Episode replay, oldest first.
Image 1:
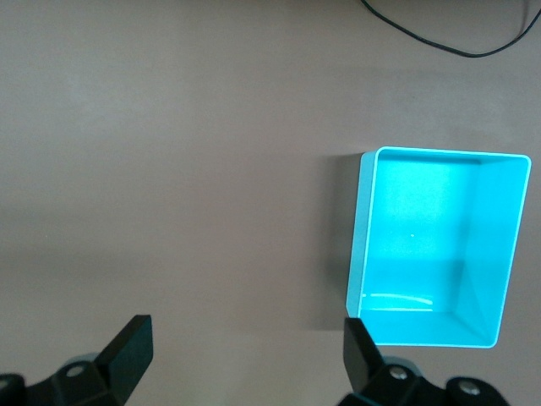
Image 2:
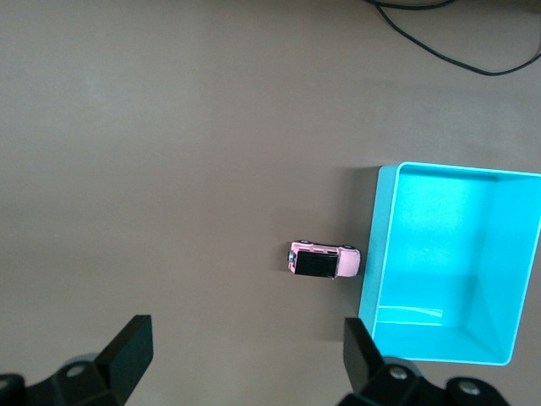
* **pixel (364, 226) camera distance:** 59.6 cm
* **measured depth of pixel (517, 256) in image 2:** 53.0 cm
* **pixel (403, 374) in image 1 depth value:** 10.2 cm
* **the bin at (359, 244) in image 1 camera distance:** 53.9 cm
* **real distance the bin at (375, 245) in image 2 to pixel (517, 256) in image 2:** 22.8 cm
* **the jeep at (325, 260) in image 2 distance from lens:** 55.7 cm
